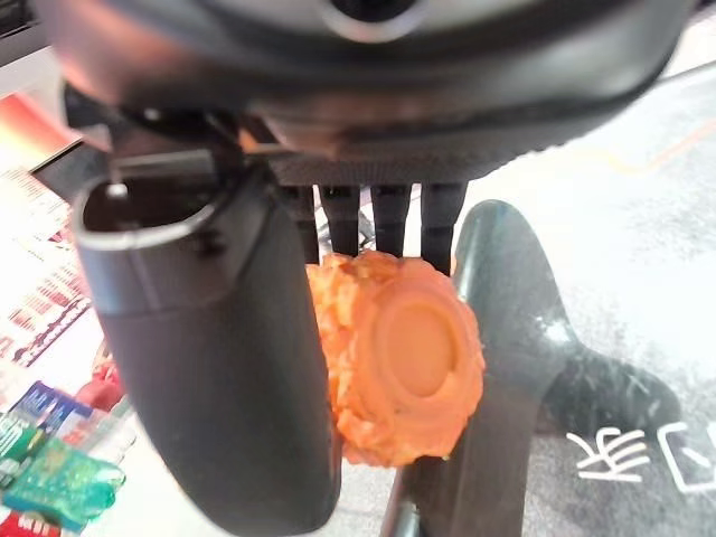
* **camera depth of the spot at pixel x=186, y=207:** 4.8 cm
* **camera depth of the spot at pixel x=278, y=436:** 6.1 cm
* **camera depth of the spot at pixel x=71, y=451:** 36.8 cm
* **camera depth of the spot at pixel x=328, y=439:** 7.4 cm
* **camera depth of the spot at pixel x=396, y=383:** 10.6 cm
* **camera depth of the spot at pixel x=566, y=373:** 17.8 cm
